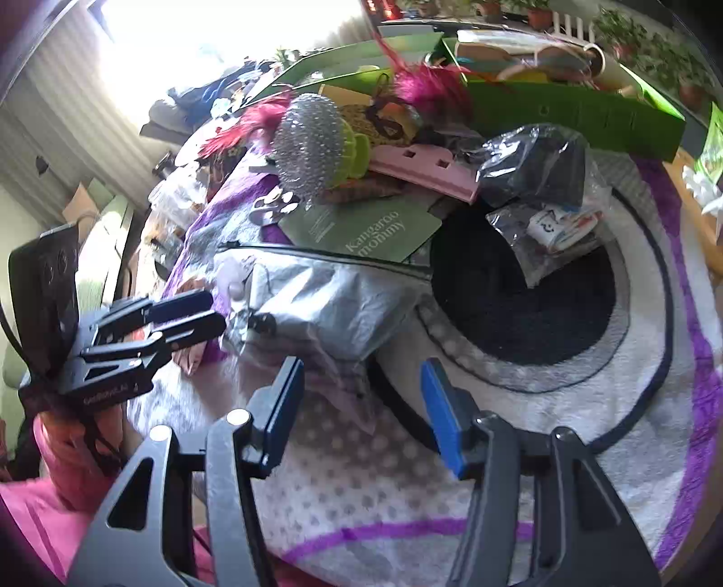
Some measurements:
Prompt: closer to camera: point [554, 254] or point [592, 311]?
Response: Point [592, 311].

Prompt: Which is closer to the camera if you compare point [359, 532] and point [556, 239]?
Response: Point [359, 532].

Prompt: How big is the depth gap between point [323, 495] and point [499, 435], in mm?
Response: Approximately 62 millimetres.

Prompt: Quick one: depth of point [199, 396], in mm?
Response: Approximately 175 millimetres.

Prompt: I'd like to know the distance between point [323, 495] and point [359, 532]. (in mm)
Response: Approximately 31 millimetres.

